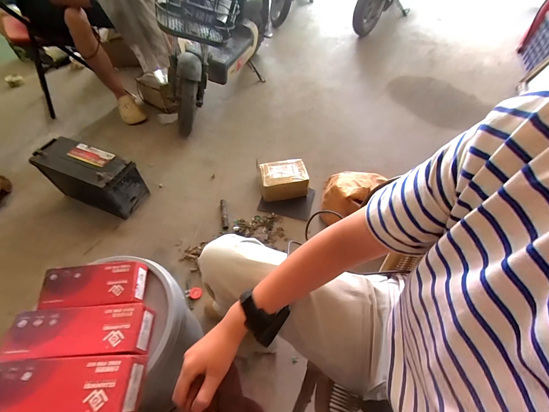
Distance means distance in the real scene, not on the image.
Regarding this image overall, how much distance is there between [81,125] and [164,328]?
1677 millimetres

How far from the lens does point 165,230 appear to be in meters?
1.087

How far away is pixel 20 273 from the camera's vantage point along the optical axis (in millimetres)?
992

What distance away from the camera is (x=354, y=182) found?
104.4cm

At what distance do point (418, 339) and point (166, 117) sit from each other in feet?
5.345

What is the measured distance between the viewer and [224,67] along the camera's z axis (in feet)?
4.583

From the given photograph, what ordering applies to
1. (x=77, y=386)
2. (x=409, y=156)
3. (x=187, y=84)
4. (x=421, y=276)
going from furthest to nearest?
(x=409, y=156)
(x=187, y=84)
(x=77, y=386)
(x=421, y=276)

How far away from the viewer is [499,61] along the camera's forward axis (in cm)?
200.8

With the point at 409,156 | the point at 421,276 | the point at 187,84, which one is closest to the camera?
the point at 421,276

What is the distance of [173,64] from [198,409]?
1320 millimetres

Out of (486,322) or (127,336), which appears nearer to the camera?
(486,322)

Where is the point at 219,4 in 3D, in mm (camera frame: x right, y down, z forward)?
(-213, -778, 1026)

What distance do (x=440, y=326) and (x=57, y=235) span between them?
4.390 ft

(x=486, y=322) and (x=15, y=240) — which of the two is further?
(x=15, y=240)

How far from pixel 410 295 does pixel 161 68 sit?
161.3 cm

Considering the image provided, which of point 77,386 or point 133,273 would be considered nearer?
point 77,386

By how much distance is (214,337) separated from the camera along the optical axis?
386mm

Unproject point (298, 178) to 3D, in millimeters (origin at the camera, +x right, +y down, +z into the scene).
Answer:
(99, -116, 1108)

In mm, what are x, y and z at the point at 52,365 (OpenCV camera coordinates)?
(-361, 258, 430)

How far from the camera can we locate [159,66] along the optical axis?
1.429m

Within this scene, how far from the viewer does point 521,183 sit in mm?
191

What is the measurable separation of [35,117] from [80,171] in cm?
89.6

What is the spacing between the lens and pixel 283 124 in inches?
61.39
